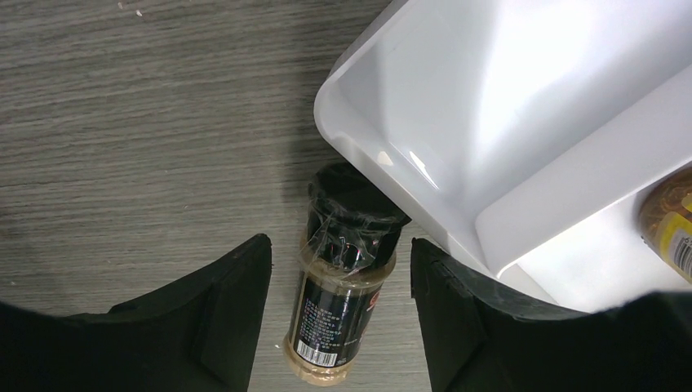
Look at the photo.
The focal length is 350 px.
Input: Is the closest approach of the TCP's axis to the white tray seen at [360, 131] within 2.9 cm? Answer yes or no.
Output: No
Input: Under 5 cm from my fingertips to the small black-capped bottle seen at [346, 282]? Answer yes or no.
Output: Yes
